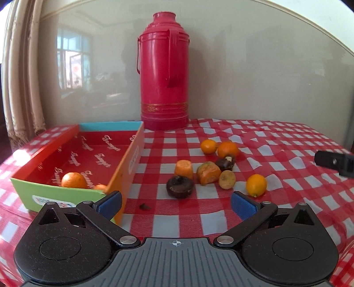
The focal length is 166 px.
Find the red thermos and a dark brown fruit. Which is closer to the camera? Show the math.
Red thermos: at (164, 72), depth: about 39.7 cm
Dark brown fruit: at (180, 186), depth: about 21.6 cm
Compare the depths: 21.6 < 39.7
Closer: dark brown fruit
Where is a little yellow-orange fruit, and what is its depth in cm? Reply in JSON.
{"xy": [256, 185], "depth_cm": 20.8}
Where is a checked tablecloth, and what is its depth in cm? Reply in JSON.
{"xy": [276, 141], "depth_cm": 40.8}
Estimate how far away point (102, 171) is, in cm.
27.3
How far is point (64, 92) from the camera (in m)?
0.537
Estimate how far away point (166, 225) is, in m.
0.179
